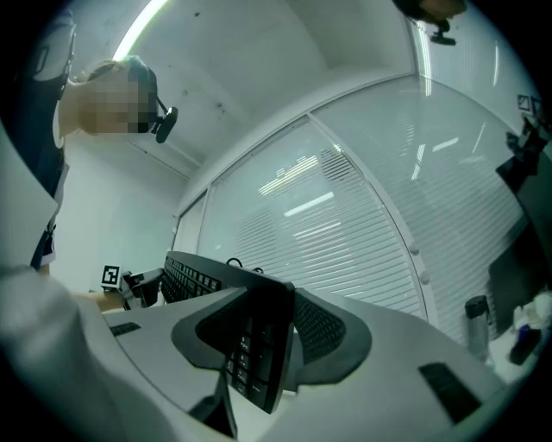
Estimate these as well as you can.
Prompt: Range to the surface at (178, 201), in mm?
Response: 2019 mm

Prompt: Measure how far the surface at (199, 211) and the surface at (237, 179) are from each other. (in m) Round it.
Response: 0.70 m

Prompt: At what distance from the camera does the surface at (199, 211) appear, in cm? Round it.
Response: 145 cm

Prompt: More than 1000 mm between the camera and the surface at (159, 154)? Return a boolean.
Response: true

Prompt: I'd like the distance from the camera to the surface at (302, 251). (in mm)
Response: 501 mm

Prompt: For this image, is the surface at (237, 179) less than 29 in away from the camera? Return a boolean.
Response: false

